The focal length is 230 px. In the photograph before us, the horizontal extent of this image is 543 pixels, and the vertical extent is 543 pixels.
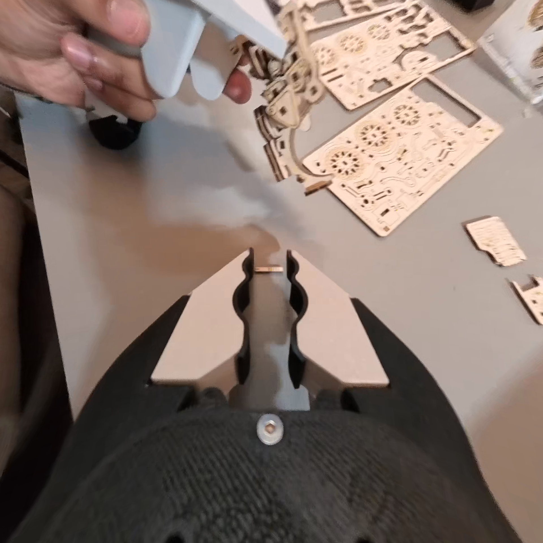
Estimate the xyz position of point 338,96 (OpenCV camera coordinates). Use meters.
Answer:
(0.063, -0.162, 0.211)

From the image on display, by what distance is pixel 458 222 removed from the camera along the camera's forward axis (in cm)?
17.9

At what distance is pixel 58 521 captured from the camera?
40 mm

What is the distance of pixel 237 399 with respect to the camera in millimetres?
139

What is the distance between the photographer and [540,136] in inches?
8.13

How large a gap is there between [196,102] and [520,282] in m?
0.300

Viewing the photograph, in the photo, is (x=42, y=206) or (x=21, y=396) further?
(x=42, y=206)

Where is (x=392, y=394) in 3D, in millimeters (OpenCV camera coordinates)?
(32, 33, 60)

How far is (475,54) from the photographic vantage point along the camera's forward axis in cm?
23.7

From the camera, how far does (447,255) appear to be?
0.171 m

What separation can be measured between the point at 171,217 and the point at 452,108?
274 mm

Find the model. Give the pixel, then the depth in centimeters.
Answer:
(289, 99), 11.6 centimeters

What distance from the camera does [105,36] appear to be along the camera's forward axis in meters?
0.134

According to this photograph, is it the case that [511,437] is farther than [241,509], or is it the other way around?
[511,437]

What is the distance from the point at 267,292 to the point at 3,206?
205 millimetres

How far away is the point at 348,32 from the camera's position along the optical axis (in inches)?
9.34

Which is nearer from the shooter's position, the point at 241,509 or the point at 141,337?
the point at 241,509

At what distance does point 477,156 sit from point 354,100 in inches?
4.65
